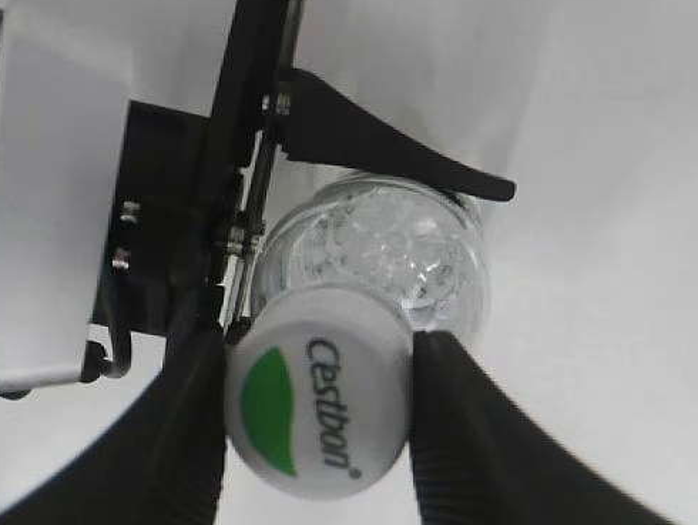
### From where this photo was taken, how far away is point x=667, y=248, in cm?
25.8 cm

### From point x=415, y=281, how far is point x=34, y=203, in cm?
10.0 cm

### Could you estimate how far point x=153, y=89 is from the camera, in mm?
281 mm

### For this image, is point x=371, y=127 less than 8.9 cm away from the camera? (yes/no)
no

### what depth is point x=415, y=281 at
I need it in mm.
186 mm

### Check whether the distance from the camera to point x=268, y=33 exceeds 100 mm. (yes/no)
yes

